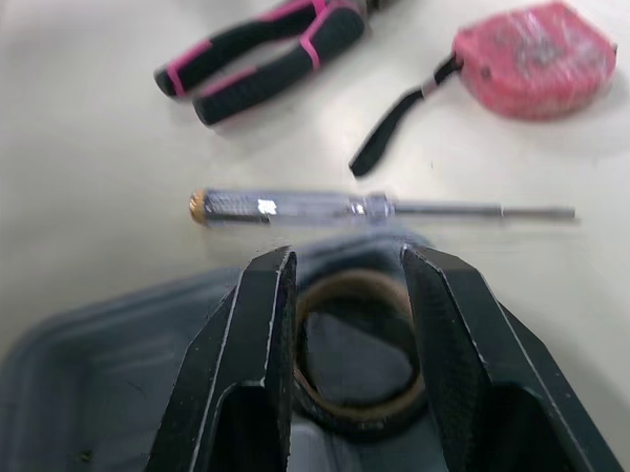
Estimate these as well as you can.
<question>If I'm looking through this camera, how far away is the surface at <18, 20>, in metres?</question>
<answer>About 0.272m.</answer>
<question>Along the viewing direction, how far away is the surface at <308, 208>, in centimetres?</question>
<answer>It's about 14.6cm away.</answer>
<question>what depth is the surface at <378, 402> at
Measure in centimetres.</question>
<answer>The camera is 9.9cm from the surface at <378, 402>.</answer>
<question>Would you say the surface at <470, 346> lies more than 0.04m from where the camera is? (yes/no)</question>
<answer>Yes.</answer>
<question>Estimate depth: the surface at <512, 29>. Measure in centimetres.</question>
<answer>Somewhere near 17.1cm.</answer>
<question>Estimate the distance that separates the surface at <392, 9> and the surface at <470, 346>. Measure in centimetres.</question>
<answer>About 20.6cm, straight-line.</answer>
